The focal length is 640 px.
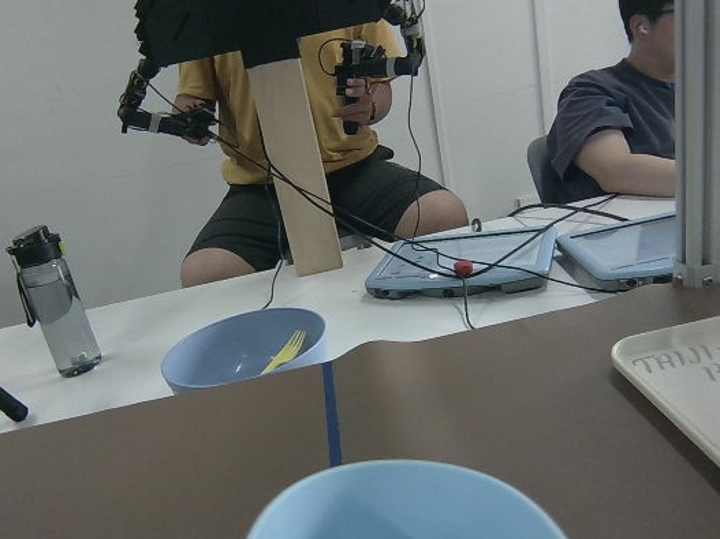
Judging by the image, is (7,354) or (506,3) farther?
(506,3)

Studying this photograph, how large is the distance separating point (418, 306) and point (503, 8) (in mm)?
1740

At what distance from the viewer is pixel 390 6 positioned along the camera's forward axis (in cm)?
112.5

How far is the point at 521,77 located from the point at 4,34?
182.5 centimetres

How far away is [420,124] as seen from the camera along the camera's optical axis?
2.44 metres

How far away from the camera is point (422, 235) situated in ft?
4.38

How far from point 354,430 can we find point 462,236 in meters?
0.70

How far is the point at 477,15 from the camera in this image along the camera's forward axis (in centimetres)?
233.8

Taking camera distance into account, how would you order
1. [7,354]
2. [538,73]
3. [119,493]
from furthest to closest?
1. [538,73]
2. [7,354]
3. [119,493]

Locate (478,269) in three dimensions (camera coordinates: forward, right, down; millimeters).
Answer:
(980, 183, 0)

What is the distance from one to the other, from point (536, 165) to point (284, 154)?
0.69m

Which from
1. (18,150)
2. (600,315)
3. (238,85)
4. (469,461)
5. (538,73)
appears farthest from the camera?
(538,73)

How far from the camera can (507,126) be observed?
2475 mm

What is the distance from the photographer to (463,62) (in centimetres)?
238.5

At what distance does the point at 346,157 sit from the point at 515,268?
743mm

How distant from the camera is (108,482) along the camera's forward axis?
513 mm

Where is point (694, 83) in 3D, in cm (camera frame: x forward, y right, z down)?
(56.9, 29.5, -16.4)

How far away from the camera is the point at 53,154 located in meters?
2.29

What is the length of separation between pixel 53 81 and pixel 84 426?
1.96 meters

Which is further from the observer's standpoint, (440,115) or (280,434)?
(440,115)

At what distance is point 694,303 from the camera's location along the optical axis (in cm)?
59.6

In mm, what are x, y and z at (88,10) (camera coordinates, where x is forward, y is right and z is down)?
(2164, -918, -876)

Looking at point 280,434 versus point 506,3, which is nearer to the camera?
point 280,434
